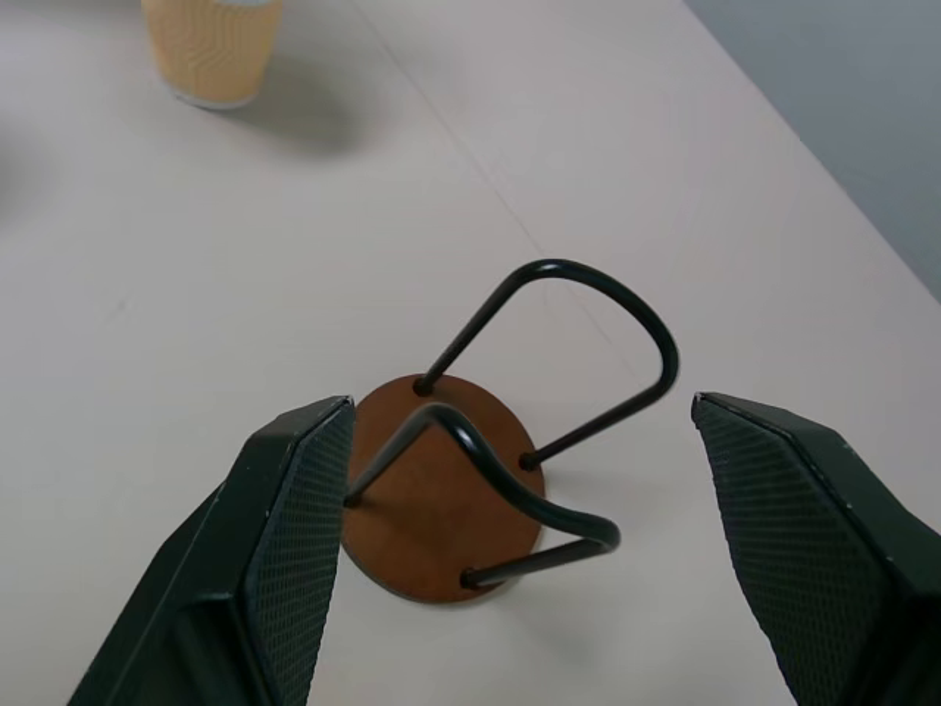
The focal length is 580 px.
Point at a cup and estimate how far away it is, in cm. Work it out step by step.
Position in the image: (213, 44)
Opposite edges: (155, 55), (269, 55)
Size in the image = 269 - 155 = 114 px
True size ≈ 5.5 cm
Distance = focal length × true size / size in the image = 580 × 5.5 / 114 = 28.0 cm
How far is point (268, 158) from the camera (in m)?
0.291
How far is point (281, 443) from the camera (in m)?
0.076
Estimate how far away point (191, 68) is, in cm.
28.1
